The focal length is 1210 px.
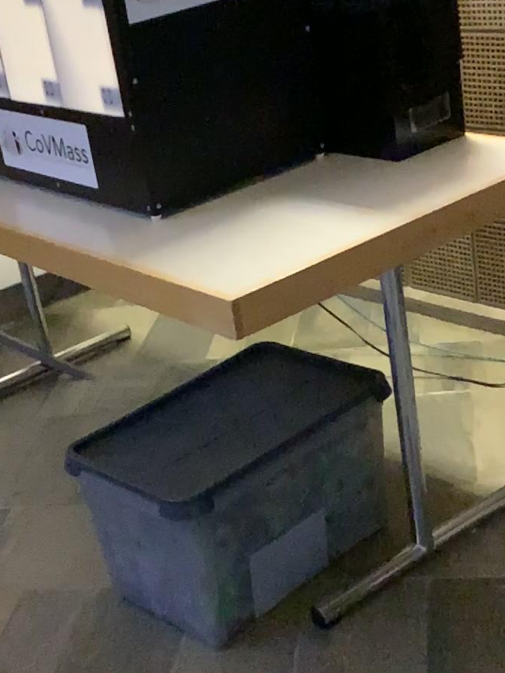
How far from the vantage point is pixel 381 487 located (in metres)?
2.48

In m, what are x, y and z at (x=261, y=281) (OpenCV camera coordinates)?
(0.01, -0.09, 1.88)

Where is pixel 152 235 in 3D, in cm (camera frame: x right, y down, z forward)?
(-18, -18, 216)

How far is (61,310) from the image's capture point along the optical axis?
374 centimetres

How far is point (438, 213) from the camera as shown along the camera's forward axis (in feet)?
6.86

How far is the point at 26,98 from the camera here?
2401 millimetres

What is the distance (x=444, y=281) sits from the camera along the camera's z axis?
136 inches

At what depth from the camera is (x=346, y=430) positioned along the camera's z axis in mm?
2367

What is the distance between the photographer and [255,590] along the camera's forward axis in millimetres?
2301

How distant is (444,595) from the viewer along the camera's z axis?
7.55 feet

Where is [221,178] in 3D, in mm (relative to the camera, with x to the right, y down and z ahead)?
(-60, -302, 2307)

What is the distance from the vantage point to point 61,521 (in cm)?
273
